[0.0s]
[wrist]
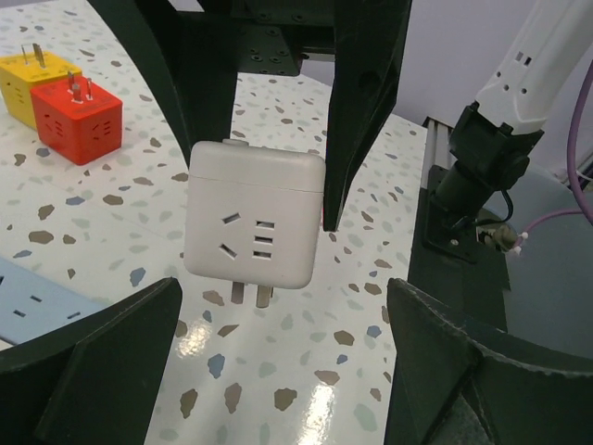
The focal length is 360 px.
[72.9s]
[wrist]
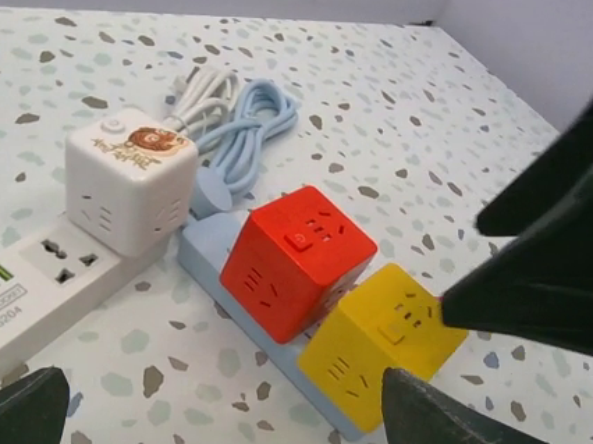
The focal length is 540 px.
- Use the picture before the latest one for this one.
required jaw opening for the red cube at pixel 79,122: 86 mm
